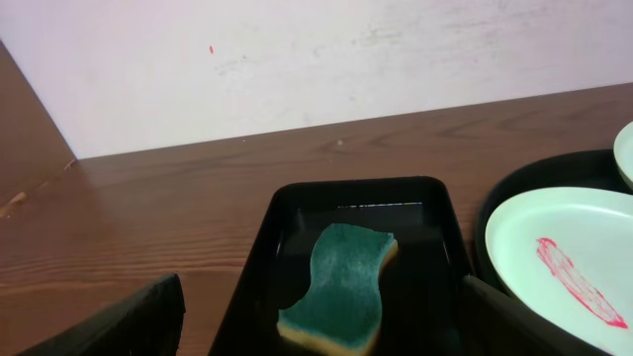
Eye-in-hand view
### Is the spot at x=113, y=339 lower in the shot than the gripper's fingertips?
yes

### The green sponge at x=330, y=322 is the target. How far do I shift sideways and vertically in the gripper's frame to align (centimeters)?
right: 0.9 cm; down: 12.4 cm

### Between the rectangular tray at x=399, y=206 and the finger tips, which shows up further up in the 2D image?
the rectangular tray at x=399, y=206

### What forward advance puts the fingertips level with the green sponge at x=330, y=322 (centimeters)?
9.2 cm

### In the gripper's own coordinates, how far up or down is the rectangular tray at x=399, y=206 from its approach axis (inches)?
down: 4.6 in

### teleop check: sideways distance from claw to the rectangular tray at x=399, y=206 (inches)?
right: 3.6 in

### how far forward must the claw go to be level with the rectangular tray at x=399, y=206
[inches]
9.7 in

